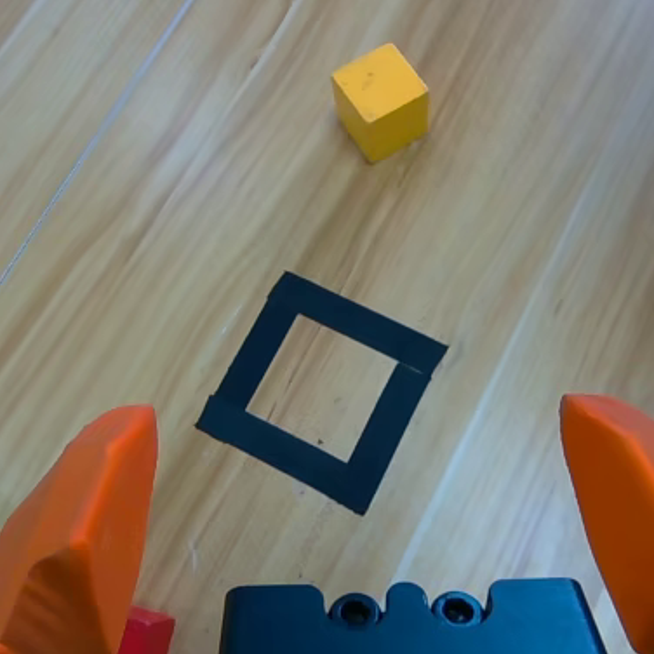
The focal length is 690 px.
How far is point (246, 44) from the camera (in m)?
0.437
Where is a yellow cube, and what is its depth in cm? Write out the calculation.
Position in the image: (380, 91)
Endpoints: (358, 60), (407, 144)
Span in the image = √((407 − 358)² + (144 − 60)²) = 97 px
True span ≈ 5.3 cm
Distance from the camera = focal length × true span ÷ span in the image = 690 × 5.3 ÷ 97 = 37.7 cm
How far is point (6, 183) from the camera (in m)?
0.429
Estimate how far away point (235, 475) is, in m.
0.363
